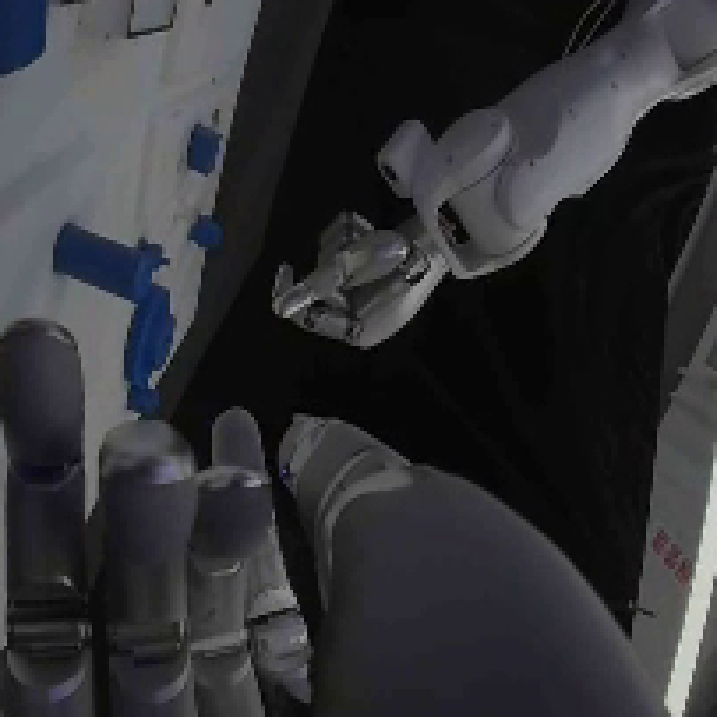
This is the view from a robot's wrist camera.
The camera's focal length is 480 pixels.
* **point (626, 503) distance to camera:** 44.1 in
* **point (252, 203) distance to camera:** 27.6 in
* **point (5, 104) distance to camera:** 5.3 in
